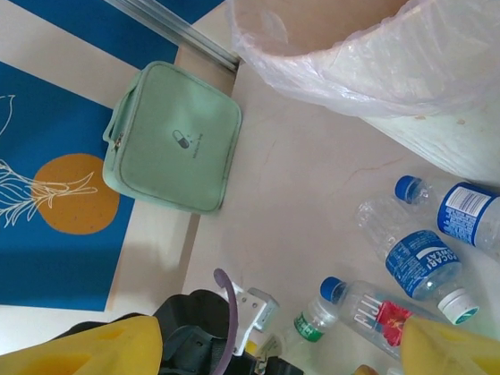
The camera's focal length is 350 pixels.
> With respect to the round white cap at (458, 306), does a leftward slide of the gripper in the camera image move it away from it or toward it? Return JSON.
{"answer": "away from it"}
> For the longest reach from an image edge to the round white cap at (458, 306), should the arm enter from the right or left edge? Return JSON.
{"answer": "left"}
